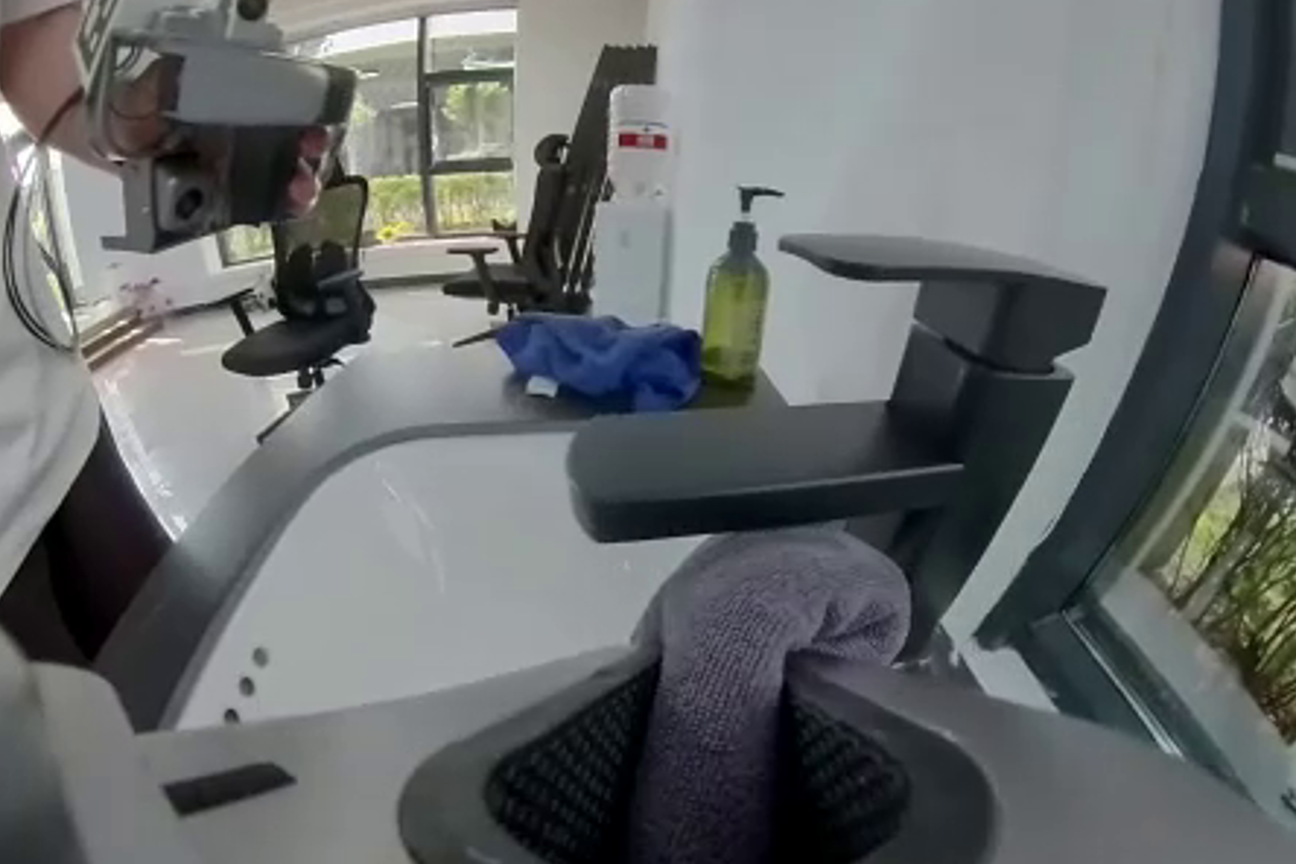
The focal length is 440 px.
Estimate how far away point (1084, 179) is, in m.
0.210
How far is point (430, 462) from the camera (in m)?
0.313
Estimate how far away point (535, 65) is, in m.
2.832
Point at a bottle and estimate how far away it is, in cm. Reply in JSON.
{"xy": [737, 278], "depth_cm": 38.5}
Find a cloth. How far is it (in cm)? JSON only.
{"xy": [608, 360], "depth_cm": 38.2}
